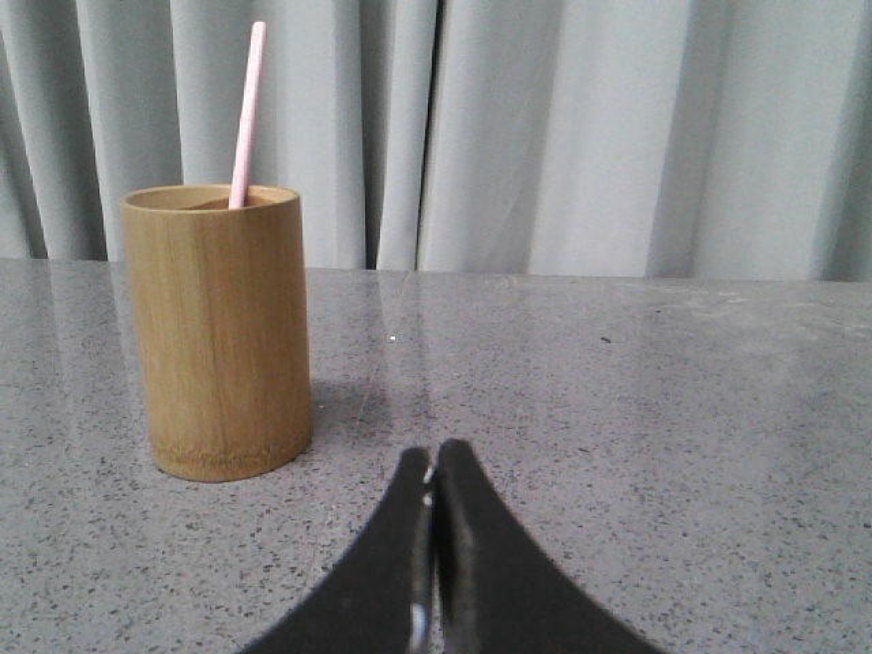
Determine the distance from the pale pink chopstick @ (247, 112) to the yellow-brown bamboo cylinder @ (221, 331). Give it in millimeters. Somewhere around 130 millimeters.
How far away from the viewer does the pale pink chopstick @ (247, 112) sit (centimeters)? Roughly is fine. It's 35 centimeters away.
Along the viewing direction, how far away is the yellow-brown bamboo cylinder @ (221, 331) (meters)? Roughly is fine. 0.29 meters from the camera.
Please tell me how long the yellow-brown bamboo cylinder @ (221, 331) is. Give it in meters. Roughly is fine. Around 0.15 meters long.
